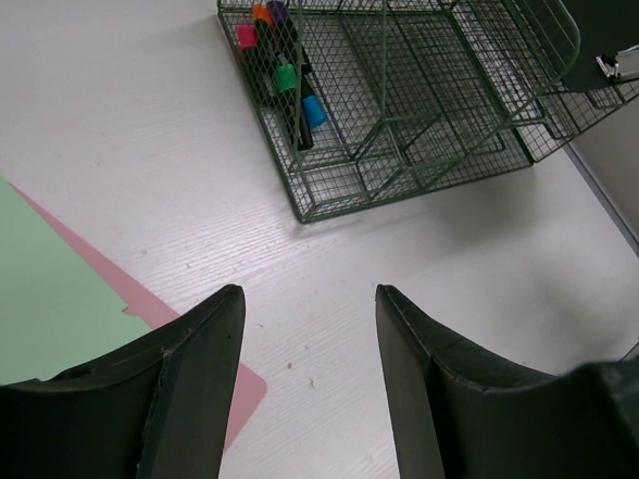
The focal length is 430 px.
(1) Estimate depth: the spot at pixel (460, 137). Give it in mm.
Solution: about 600 millimetres
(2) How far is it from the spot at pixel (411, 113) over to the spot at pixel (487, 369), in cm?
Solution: about 55.9 centimetres
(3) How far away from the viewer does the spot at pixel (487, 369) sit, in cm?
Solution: about 7.2 centimetres
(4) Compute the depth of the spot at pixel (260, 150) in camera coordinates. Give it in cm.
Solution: about 47.9 centimetres
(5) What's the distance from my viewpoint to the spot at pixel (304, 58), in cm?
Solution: about 54.2 centimetres
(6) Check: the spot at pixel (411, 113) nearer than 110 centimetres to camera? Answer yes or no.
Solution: yes
